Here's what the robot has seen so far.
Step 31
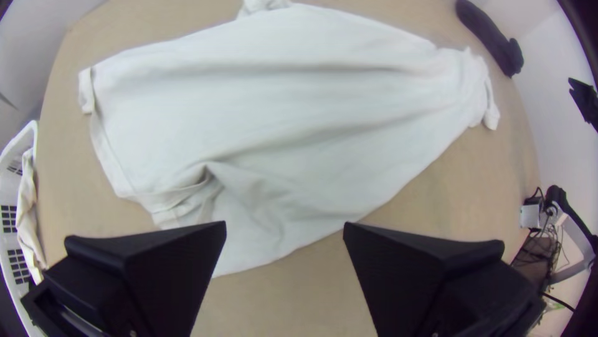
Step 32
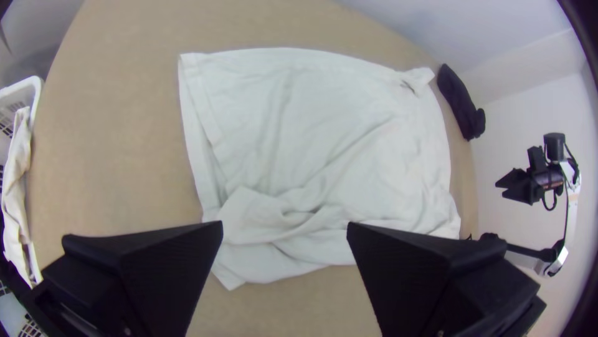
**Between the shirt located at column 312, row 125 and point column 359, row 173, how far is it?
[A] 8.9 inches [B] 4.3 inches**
B

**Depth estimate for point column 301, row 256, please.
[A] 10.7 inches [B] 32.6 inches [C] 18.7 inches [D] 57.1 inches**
A

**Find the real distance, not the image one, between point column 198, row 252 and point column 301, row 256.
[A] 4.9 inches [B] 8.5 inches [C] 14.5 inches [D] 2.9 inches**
B

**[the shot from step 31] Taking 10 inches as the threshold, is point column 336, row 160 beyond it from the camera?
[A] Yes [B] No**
B

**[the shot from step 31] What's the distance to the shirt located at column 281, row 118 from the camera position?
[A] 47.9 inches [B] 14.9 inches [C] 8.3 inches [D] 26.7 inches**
C

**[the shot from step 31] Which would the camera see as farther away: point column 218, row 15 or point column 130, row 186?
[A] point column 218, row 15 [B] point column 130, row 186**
A

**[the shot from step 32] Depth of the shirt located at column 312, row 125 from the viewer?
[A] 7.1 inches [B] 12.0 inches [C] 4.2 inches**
B

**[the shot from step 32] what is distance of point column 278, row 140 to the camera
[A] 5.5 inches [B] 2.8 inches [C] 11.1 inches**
C

